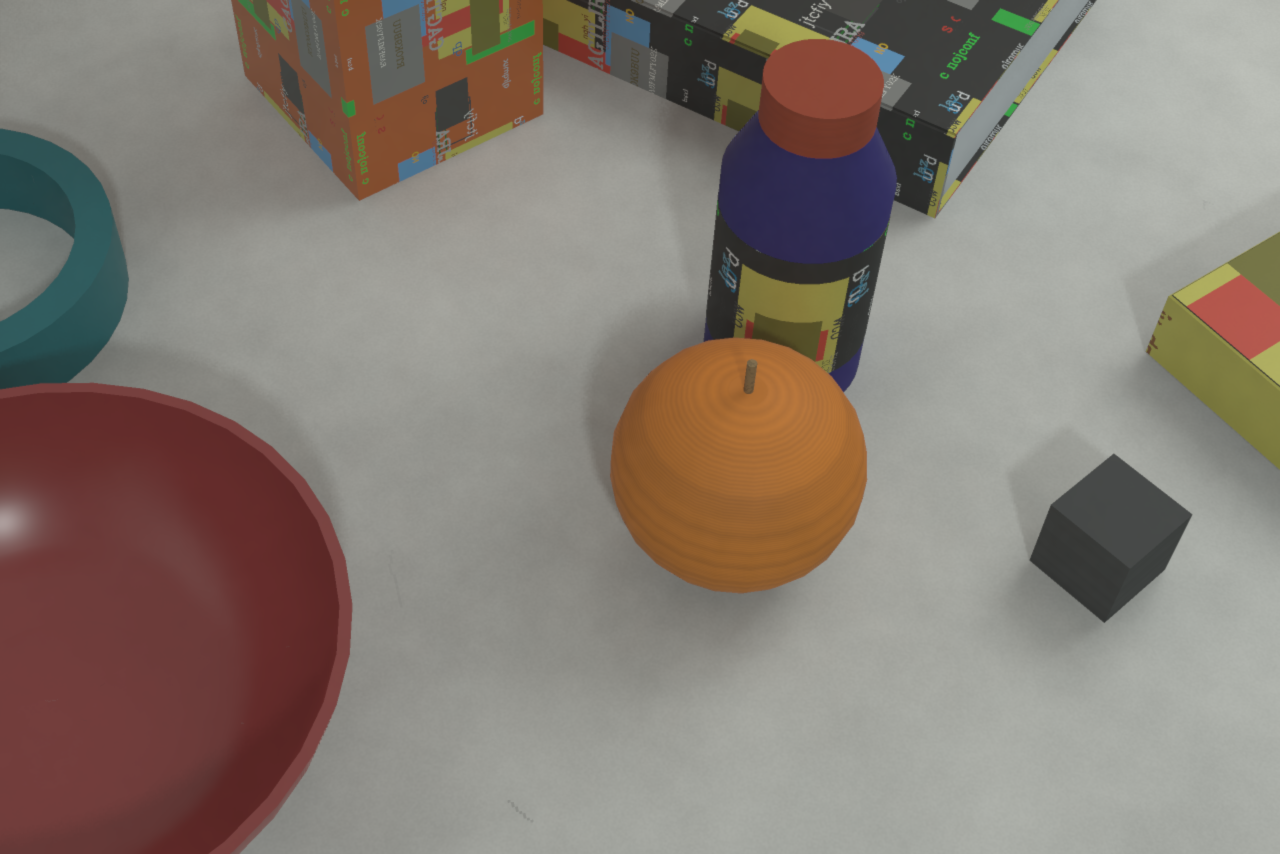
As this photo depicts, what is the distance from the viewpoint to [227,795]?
0.402 meters

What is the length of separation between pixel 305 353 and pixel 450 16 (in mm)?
109

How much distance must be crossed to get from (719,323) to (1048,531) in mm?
106

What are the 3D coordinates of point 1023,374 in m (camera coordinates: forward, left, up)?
(0.505, -0.112, 0.015)

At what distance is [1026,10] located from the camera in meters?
0.555

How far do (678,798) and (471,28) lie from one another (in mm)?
241

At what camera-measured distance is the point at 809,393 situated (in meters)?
0.423

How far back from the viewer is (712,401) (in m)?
0.418

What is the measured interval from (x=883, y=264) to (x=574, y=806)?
204 mm

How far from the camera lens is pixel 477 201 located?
21.30 inches

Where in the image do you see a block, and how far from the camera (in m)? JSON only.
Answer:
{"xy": [1109, 537], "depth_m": 0.438}

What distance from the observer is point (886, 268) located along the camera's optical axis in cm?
53.0

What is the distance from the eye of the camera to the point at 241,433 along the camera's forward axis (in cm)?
42.5

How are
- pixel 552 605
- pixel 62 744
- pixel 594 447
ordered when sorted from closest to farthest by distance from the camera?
pixel 62 744 → pixel 552 605 → pixel 594 447

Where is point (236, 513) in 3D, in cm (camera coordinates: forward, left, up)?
(43.4, 10.2, -2.2)

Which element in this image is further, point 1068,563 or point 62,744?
point 1068,563

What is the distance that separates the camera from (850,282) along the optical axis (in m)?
0.455

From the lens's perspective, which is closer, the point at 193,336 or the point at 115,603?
the point at 115,603
